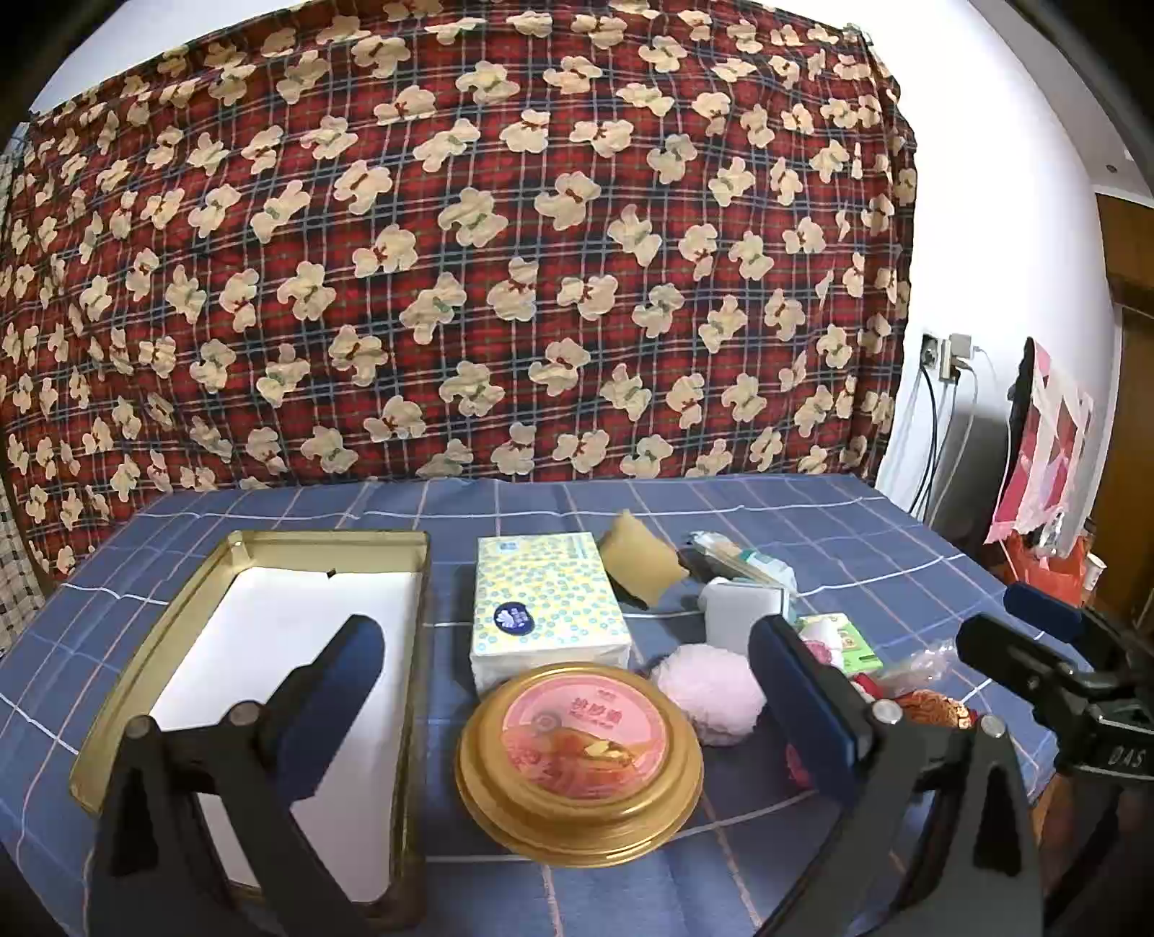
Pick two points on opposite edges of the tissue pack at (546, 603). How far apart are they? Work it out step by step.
Actual span ≈ 9.0 cm
Opposite edges: (473, 617), (613, 591)
Span in the image = √((613 - 473)² + (617 - 591)²) = 142 px
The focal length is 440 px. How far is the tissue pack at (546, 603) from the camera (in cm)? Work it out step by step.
Depth = focal length · actual span / span in the image = 440 · 9.0 / 142 = 27.9 cm
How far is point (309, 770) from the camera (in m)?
0.06
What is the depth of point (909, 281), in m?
0.51
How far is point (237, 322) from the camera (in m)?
0.39
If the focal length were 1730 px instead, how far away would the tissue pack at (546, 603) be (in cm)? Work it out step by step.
Depth = focal length · actual span / span in the image = 1730 · 9.0 / 142 = 109.6 cm
